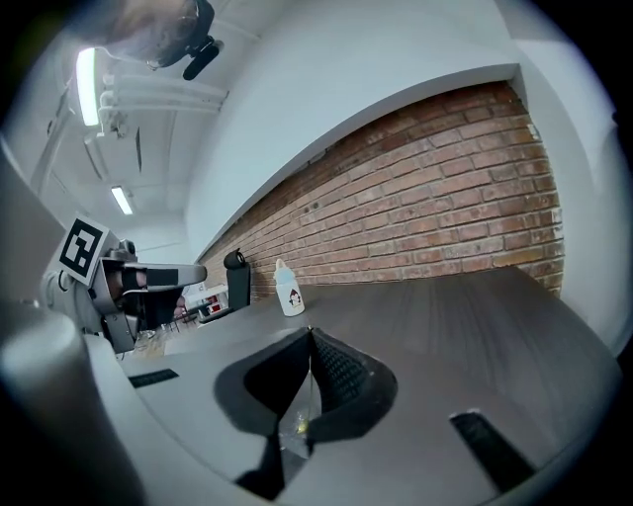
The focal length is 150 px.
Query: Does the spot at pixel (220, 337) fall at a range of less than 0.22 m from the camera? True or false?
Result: false
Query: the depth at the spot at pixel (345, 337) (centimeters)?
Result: 33.5 cm
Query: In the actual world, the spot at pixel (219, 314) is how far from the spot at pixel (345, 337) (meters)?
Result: 0.952 m
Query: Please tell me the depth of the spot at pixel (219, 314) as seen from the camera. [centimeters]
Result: 89.5 cm
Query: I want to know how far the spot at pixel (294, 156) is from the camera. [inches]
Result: 24.2 in
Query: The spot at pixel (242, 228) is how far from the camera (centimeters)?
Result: 132.9 cm
